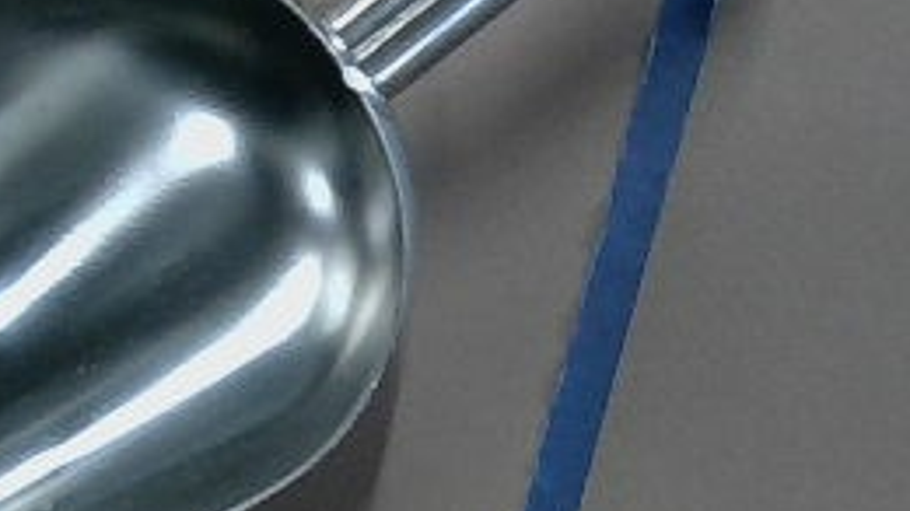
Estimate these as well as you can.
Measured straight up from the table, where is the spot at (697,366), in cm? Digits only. 0.0
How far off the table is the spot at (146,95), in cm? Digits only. 3.0
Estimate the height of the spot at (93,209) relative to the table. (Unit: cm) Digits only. 2.6
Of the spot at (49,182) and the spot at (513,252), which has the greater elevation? spot at (49,182)
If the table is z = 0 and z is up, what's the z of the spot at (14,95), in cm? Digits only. 3.3
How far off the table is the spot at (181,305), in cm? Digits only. 2.4
